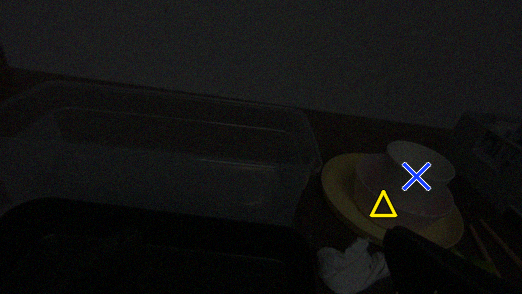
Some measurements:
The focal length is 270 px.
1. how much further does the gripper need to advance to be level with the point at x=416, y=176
168 mm
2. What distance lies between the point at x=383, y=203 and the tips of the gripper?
248 mm
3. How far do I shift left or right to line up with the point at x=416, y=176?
164 mm to the right
